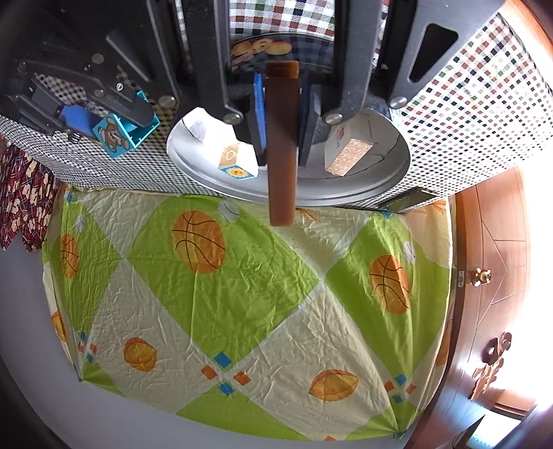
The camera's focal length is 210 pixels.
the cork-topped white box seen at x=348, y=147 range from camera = 20.1 cm
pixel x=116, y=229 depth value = 49.1 cm
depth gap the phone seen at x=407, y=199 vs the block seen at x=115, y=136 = 33.1 cm
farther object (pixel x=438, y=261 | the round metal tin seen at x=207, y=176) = pixel x=438, y=261
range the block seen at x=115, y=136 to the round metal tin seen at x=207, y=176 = 18.9 cm
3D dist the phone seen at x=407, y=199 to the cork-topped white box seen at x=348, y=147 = 32.5 cm
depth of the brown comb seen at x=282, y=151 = 10.6 cm
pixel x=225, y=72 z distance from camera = 5.7 cm
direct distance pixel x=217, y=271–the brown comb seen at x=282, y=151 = 44.6 cm
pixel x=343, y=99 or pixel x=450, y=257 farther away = pixel x=450, y=257
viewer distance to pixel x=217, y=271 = 48.4 cm
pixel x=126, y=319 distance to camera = 43.1 cm
